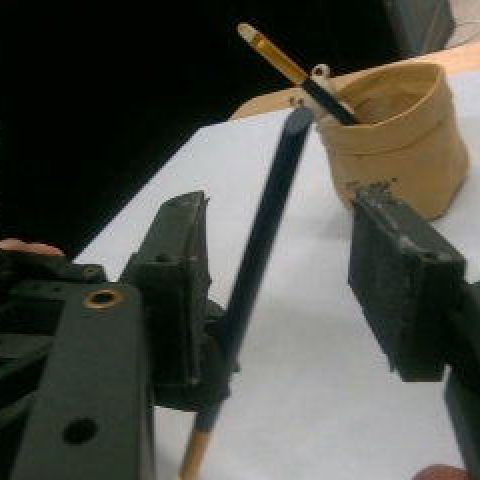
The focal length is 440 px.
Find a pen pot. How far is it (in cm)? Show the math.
Pixel: (399, 153)
Opposite edges: (331, 165), (456, 129)
Span in the image = √((456 − 331)² + (165 − 129)²) = 130 px
Actual span ≈ 7.4 cm
Distance from the camera = focal length × actual span / span in the image = 440 × 7.4 / 130 = 25.0 cm
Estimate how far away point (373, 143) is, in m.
0.241
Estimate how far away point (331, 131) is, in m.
0.257
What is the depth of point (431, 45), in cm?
180.3
